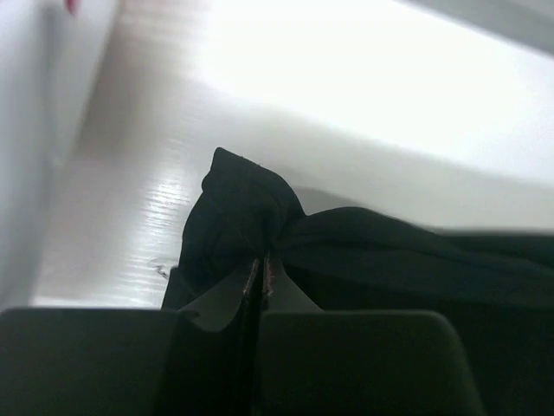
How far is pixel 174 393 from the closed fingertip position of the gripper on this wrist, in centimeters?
11.5

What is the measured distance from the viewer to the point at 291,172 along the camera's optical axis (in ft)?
0.849

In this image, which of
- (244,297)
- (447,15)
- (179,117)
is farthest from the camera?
(447,15)

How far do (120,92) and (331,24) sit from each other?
0.163 m

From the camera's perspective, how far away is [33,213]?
21.9cm

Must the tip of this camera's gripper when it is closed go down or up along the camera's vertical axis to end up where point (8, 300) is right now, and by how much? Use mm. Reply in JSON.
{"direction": "down", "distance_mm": 41}

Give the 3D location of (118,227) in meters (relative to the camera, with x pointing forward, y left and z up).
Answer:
(0.236, 0.111, -0.011)

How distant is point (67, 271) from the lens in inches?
9.09

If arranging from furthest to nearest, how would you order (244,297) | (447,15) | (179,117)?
(447,15), (179,117), (244,297)

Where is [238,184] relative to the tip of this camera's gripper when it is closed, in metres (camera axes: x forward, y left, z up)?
(0.021, 0.013, 0.030)

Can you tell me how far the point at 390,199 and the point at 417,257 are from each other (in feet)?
0.170

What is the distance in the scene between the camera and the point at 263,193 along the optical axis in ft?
0.559

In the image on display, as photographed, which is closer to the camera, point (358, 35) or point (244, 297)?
point (244, 297)

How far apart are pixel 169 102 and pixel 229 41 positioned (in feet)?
0.204

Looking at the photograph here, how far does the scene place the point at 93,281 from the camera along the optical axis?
235mm

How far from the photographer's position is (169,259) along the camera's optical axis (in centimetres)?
24.4

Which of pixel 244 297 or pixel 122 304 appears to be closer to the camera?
pixel 244 297

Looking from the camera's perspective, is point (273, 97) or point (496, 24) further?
point (496, 24)

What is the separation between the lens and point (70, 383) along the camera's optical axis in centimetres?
2.9

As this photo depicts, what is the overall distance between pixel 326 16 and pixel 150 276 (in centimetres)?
23.4

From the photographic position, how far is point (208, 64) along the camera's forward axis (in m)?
0.240

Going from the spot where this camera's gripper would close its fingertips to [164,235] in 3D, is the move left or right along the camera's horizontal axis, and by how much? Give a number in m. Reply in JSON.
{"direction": "left", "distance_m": 0.075}

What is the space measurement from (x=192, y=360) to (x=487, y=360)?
0.340 meters

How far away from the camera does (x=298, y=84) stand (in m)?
0.255

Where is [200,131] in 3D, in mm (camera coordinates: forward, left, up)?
(243, 55, 57)

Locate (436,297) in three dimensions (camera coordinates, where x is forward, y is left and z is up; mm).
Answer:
(281, -133, -72)

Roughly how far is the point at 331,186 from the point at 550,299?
0.227 meters
